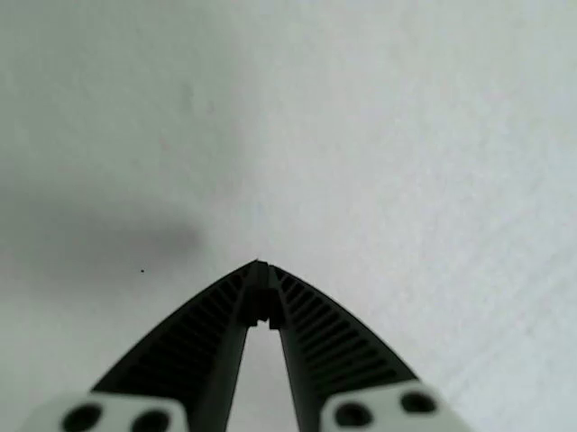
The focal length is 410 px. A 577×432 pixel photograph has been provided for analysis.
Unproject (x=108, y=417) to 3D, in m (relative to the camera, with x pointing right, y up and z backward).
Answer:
(-0.031, -0.035, -0.070)

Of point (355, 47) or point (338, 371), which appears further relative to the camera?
point (355, 47)

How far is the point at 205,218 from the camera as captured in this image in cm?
14.3

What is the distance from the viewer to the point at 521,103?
0.419ft

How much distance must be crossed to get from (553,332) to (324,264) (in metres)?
0.102

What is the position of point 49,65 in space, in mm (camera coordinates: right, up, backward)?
(-70, 44, -120)

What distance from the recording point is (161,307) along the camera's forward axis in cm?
15.9

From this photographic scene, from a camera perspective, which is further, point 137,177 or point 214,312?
point 137,177

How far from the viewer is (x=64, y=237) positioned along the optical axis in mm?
145

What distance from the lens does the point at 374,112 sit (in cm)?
12.8

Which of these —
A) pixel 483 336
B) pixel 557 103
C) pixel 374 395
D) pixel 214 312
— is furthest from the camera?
pixel 483 336

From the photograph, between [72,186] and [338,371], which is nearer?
[338,371]

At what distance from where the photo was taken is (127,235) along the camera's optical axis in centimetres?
14.5

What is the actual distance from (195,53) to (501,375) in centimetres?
17.9

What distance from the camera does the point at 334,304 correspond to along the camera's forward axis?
107mm

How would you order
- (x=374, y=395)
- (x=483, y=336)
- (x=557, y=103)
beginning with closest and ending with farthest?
(x=374, y=395) → (x=557, y=103) → (x=483, y=336)

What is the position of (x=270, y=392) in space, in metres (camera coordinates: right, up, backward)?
(-0.008, -0.078, -0.180)

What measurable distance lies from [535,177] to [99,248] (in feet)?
0.504

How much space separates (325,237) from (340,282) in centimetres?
2.1

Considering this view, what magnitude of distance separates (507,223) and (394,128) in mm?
56

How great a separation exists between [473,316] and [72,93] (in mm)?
164

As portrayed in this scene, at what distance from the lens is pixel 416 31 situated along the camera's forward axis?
0.118 meters

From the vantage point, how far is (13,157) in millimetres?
131
